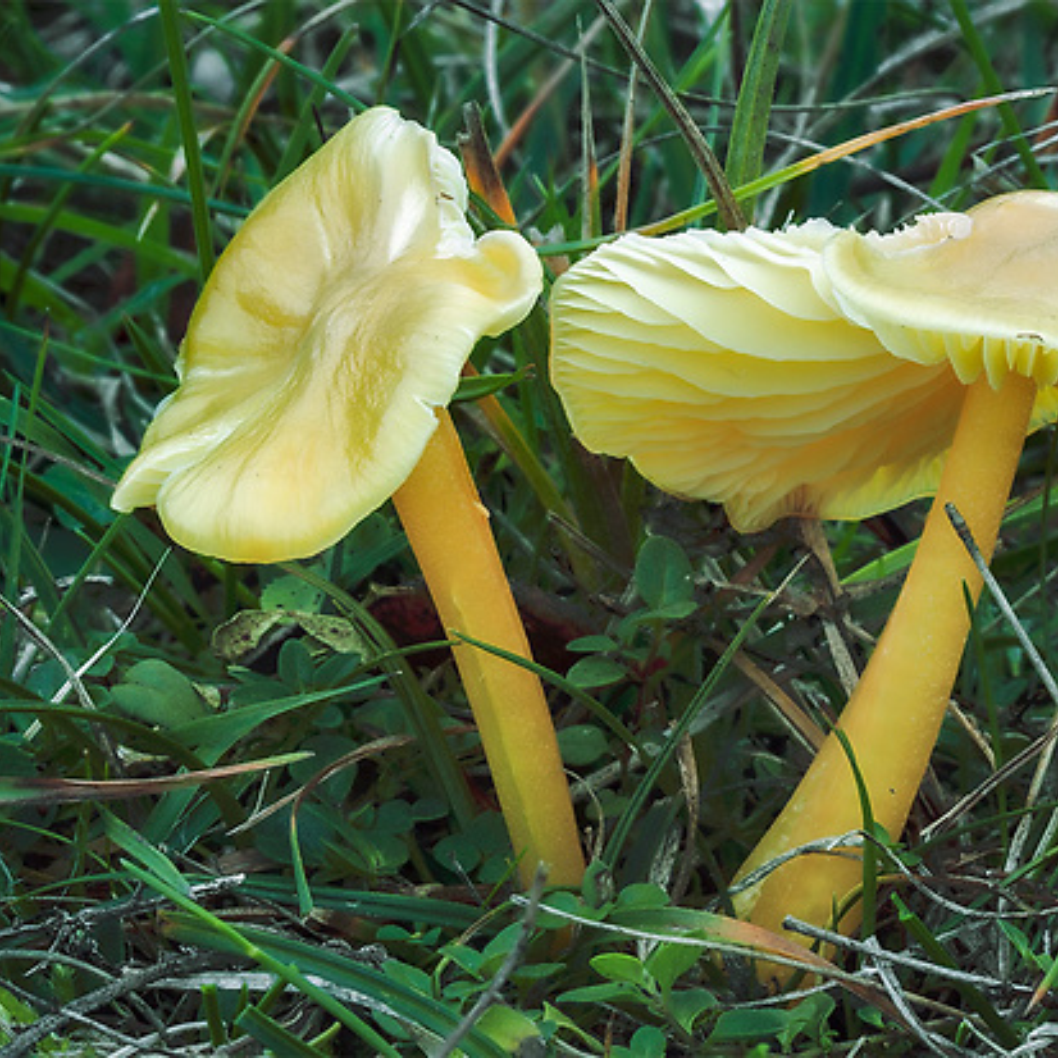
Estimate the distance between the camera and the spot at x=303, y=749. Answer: about 0.164 meters
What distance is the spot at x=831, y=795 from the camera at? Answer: about 0.155 meters
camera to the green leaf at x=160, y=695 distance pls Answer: about 0.157 meters
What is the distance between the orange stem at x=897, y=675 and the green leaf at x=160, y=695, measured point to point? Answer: about 0.055 meters
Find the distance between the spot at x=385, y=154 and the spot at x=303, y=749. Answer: about 0.047 meters
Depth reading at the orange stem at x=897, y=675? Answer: about 0.154 meters
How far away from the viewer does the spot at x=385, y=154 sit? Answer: about 0.152 meters
